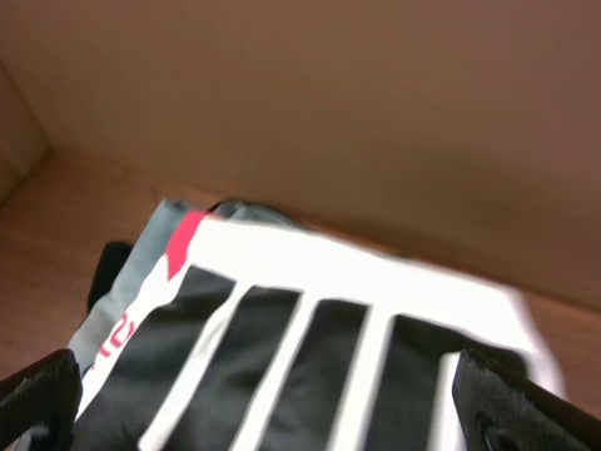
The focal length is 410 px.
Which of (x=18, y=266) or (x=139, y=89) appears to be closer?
(x=139, y=89)

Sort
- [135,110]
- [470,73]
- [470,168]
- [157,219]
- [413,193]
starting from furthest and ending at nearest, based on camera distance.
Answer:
1. [135,110]
2. [413,193]
3. [470,168]
4. [157,219]
5. [470,73]

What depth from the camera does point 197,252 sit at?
0.710ft

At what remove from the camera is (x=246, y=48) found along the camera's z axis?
0.265 metres

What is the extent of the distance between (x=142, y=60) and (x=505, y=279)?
35.7cm

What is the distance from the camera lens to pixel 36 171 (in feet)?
1.407

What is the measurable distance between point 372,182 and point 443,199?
0.181 feet

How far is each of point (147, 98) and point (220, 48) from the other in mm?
98

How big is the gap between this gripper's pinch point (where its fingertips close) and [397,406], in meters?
0.097

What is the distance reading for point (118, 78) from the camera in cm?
32.5

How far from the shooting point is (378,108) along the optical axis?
26.9 centimetres

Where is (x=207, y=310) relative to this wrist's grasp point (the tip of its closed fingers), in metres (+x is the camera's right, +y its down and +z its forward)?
(-0.039, 0.008, 0.105)

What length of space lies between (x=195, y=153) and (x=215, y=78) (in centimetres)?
9.6

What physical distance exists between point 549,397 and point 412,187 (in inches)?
10.09

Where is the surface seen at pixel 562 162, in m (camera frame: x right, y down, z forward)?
(0.159, -0.039, 0.258)

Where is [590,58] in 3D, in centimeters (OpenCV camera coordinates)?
(14.0, -8.1, 20.7)

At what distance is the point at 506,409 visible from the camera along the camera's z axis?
0.078 m

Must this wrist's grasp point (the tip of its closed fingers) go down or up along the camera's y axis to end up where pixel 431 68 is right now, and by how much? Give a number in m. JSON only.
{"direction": "up", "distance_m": 0.123}

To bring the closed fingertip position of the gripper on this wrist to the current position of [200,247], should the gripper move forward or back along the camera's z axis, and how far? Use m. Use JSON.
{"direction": "forward", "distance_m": 0.124}

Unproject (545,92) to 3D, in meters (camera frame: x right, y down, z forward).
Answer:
(0.131, -0.072, 0.227)

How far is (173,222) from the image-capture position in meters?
0.246

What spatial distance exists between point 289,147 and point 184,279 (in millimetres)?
157

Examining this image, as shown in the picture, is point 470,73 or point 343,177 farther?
point 343,177

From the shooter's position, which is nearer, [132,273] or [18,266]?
[132,273]

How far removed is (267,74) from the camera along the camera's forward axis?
0.905ft

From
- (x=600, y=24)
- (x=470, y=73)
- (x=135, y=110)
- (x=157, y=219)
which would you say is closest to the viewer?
(x=600, y=24)

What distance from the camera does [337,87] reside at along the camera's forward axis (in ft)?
0.875
